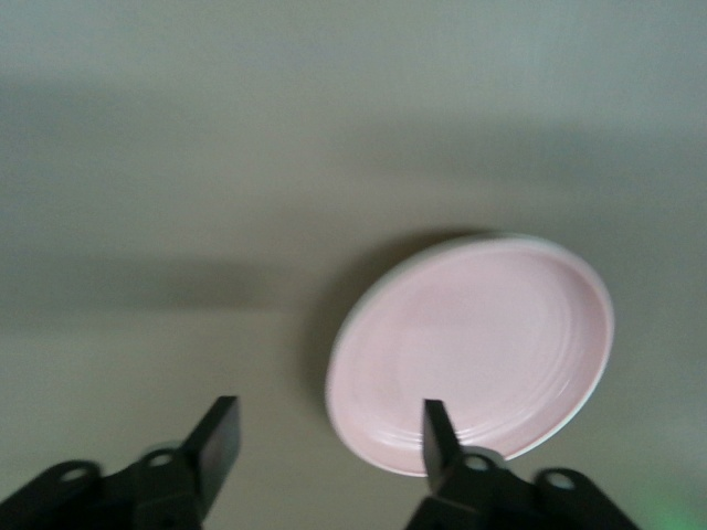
| depth reading for the point at (x=434, y=336) (cm) | 28.9 |
| the point at (x=615, y=485) depth (cm) | 40.1 |
| camera-to-point at (x=590, y=194) distance (cm) | 27.3 |
